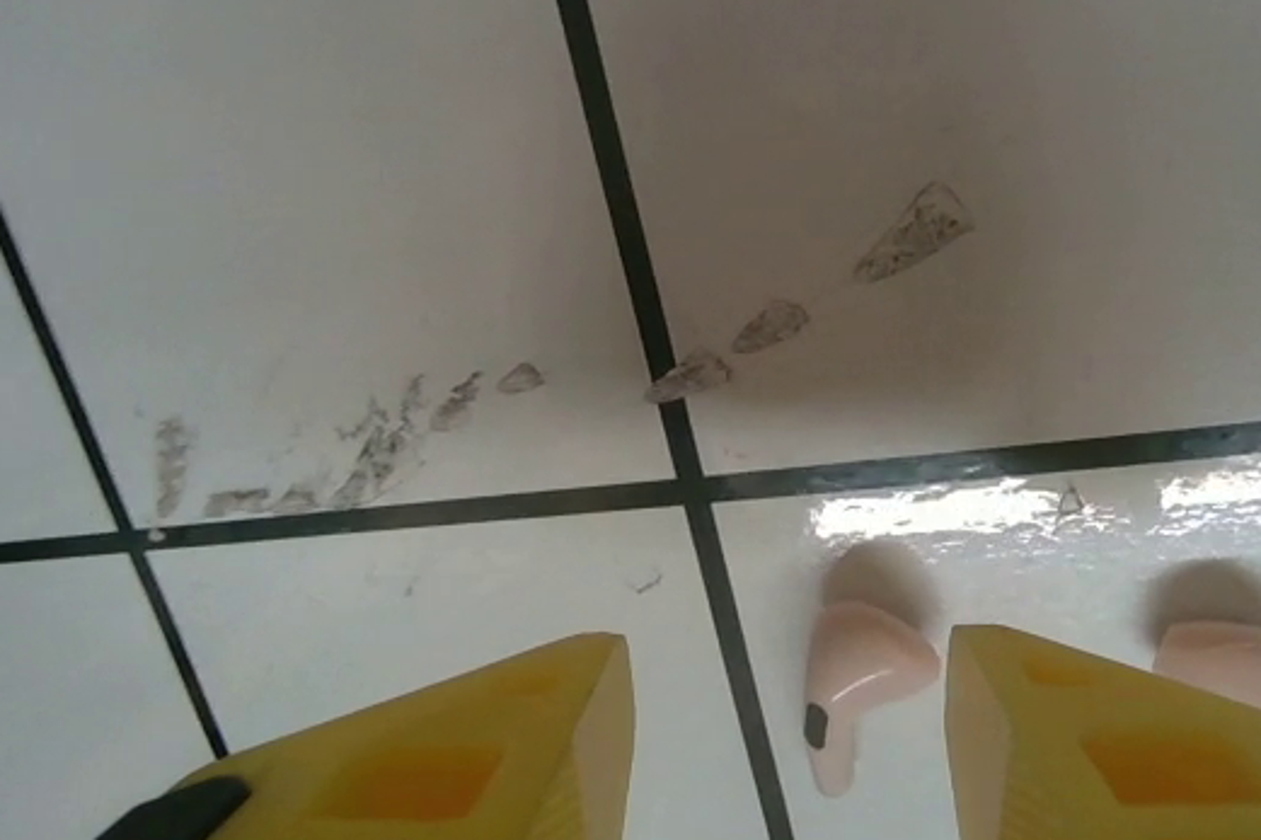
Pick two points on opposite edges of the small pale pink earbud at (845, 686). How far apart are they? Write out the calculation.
Actual size ≈ 1.9 cm
Opposite edges: (806, 735), (899, 620)
Size in the image = √((899 - 806)² + (735 - 620)²) = 148 px
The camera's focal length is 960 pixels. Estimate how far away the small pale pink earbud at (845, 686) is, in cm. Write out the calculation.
Distance from the camera = focal length · actual size / size in the image = 960 · 1.9 / 148 = 12.3 cm
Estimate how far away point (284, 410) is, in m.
0.141
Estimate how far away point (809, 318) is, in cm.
11.8
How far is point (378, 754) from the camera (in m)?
0.070
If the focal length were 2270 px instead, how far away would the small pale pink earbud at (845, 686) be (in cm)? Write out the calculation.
Distance from the camera = focal length · actual size / size in the image = 2270 · 1.9 / 148 = 29.1 cm
